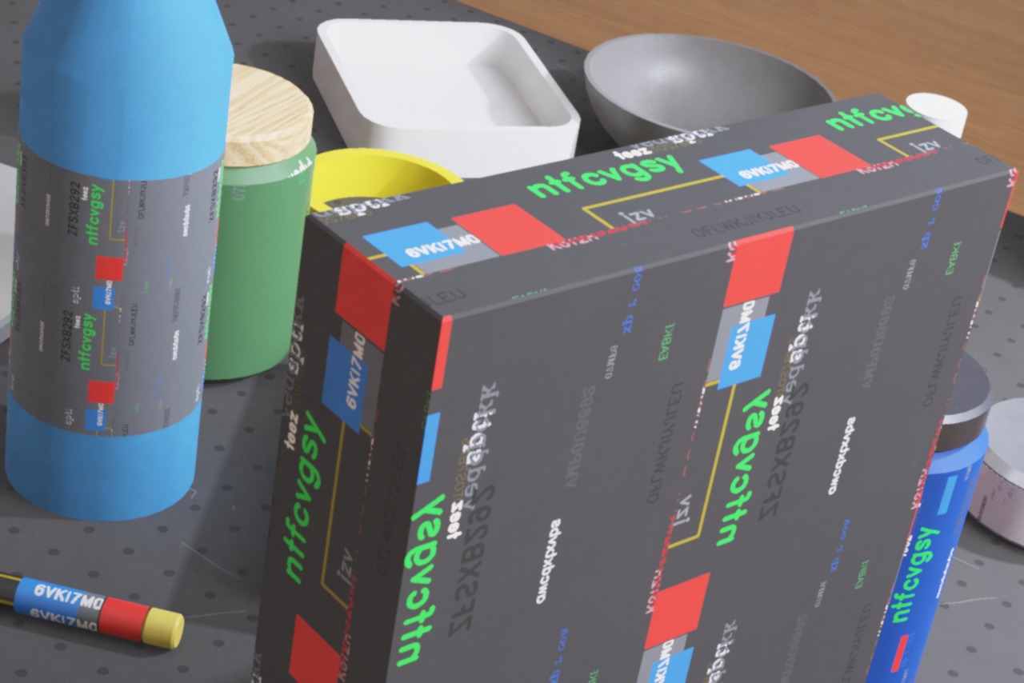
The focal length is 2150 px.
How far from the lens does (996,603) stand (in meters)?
0.89

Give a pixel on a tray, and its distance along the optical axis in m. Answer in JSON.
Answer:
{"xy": [443, 93], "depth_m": 1.244}

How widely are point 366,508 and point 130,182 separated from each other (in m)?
0.30

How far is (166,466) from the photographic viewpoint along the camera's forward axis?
847 mm

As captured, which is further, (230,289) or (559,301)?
(230,289)

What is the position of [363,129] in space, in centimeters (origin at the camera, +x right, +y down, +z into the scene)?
(-7.9, -11.2, 114.3)

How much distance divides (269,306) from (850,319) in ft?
1.34

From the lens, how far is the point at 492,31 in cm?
127.7

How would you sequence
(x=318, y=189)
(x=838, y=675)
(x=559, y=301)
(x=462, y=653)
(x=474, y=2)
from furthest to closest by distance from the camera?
(x=474, y=2), (x=318, y=189), (x=838, y=675), (x=462, y=653), (x=559, y=301)

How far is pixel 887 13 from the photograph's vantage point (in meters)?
4.06

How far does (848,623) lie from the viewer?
2.135ft

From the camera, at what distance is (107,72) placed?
0.75 m

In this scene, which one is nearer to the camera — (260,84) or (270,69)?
(260,84)

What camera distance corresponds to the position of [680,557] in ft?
1.88

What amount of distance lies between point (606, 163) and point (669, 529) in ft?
0.32

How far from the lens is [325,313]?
1.653 ft

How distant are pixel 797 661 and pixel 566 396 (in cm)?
17.3

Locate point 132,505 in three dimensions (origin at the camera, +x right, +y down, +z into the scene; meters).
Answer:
(-0.149, 0.064, 0.845)
